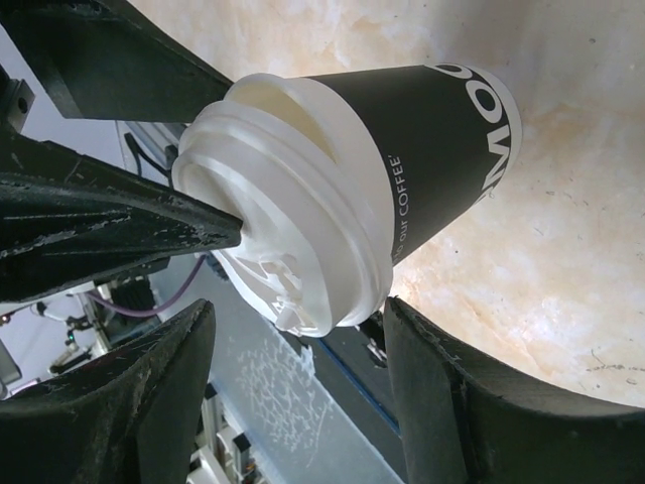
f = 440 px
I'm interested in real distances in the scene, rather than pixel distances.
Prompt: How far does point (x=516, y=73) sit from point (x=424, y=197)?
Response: 0.085 m

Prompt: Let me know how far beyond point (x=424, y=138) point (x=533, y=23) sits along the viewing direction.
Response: 0.029 m

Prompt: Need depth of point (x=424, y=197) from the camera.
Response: 0.141 m

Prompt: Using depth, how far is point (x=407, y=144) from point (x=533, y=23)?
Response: 0.086 m

